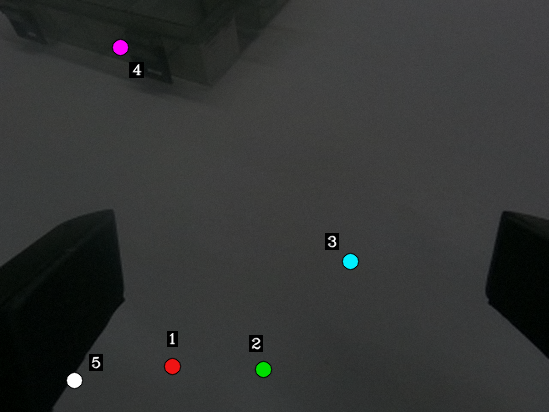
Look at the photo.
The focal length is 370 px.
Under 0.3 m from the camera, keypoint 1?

Yes.

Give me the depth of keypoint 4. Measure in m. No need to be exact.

I'd say 0.24 m.

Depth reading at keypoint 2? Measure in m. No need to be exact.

Somewhere near 0.14 m.

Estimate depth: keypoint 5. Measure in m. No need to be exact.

Looks like 0.14 m.

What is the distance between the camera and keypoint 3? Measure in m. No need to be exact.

It's about 0.16 m away.

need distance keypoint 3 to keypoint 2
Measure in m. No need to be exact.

Close to 0.06 m.

